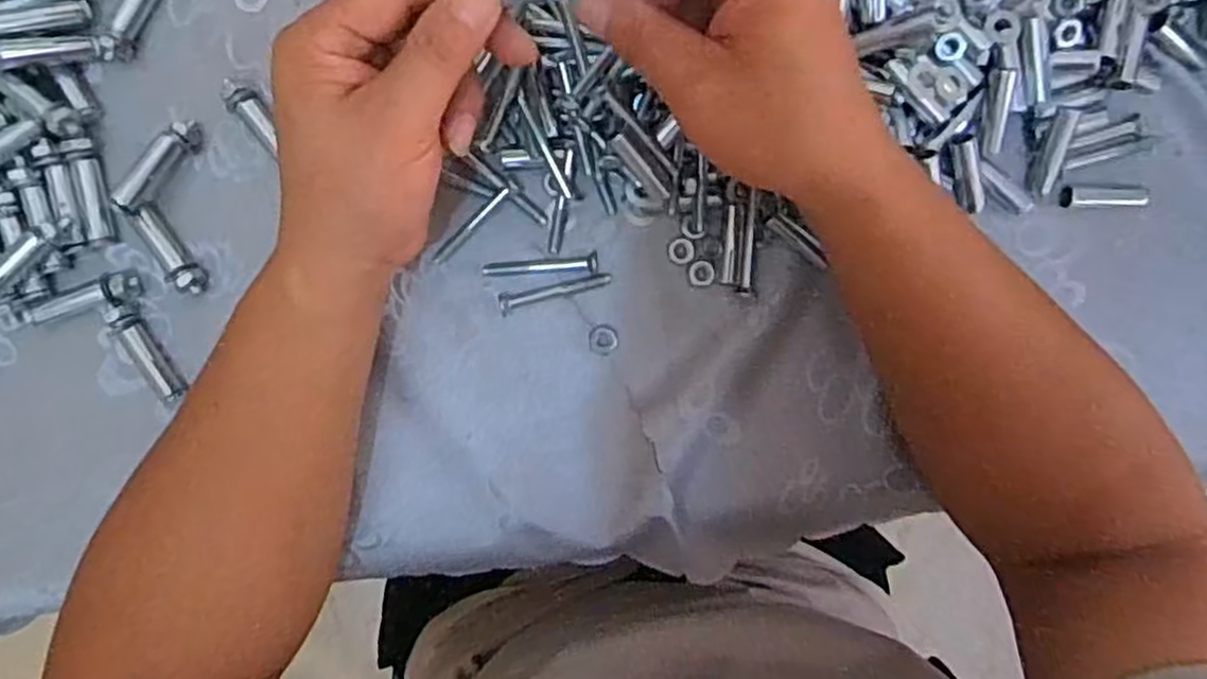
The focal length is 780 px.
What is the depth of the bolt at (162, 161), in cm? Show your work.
Edge pixels: (197, 122), (118, 209)
Actual size: about 5.6 cm
Size in pixels = sqrt((197 - 118)^2 + (209 - 122)^2) = 118 px
Distance from the camera = focal length * actual size / size in pixels = 780 * 5.6 / 118 = 37.0 cm
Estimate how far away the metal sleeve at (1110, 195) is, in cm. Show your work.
Edge pixels: (1059, 196), (1150, 196)
Actual size: about 4.5 cm
Size in pixels = 1150 - 1059 = 91 px
Distance from the camera = focal length * actual size / size in pixels = 780 * 4.5 / 91 = 38.6 cm
